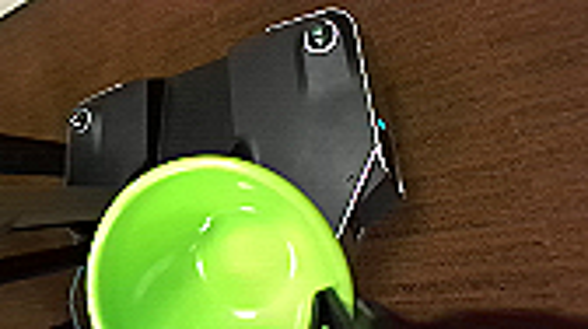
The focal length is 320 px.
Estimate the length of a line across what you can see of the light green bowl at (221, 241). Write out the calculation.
True size ≈ 11.4 cm
Edges: (92, 241), (334, 241)
Apparent size = 334 − 92 = 242 px
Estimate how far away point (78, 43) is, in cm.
107.8
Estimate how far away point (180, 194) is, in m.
0.16
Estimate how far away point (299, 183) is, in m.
0.47
